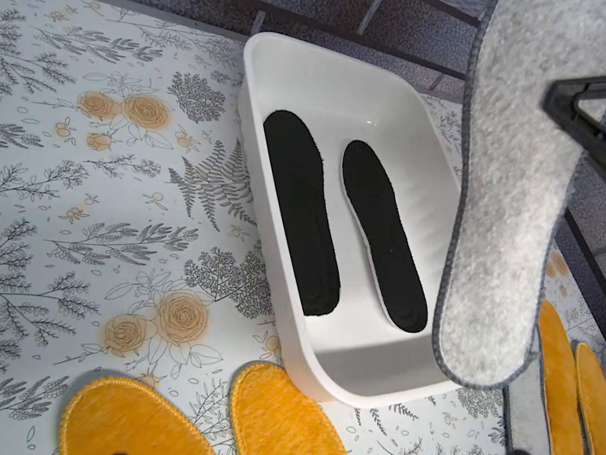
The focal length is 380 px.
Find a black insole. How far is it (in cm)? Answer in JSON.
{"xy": [291, 145], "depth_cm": 41.8}
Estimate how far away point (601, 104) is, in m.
0.19
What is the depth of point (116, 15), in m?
0.39
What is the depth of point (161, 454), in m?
0.25
